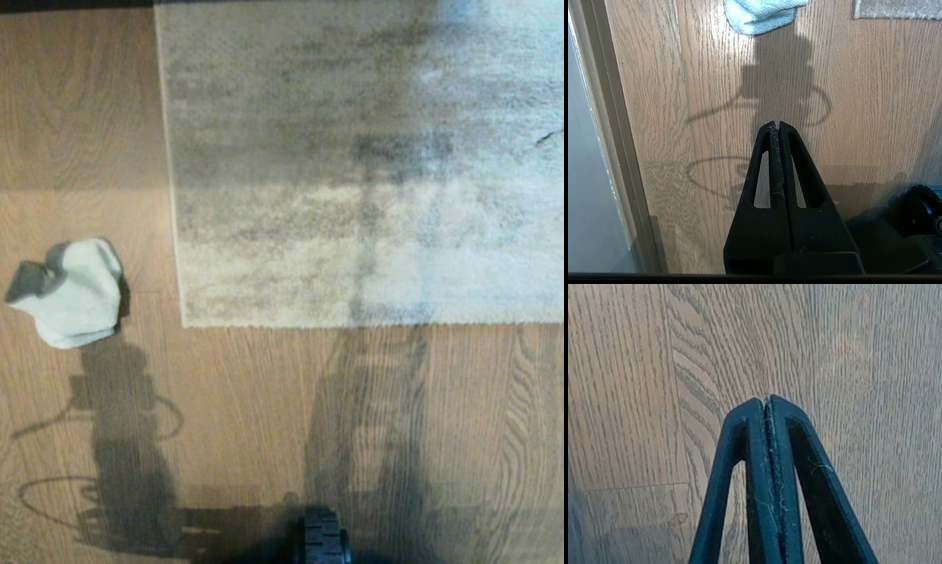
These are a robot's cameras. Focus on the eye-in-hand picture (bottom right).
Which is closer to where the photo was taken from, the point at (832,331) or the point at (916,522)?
The point at (832,331) is the nearer one.
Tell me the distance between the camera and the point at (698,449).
Its depth is about 484mm.
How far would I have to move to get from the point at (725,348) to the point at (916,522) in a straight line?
About 254mm, straight-line.
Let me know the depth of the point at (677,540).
About 520mm.
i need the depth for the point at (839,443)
It's 486mm away.
